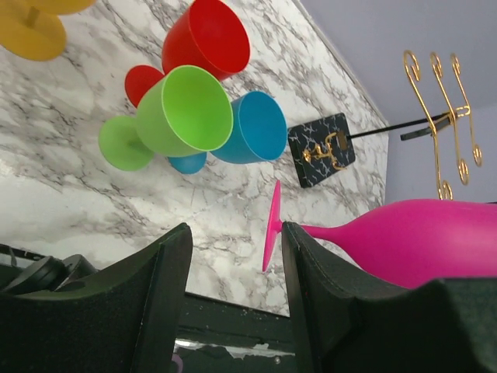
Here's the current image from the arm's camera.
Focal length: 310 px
### From this photo, how wide is the green cup @ x=185, y=112?
I'd estimate 0.094 m.

### Which object lies further away from the lens, the green cup @ x=185, y=112 or the gold hook @ x=444, y=188?
The gold hook, it's more distant.

### Between the green cup @ x=185, y=112 and the gold hook @ x=444, y=188, what's the distance?
Close to 0.402 m.

### How far away from the viewer does the red cup @ x=207, y=39 sit?
0.359 m or so.

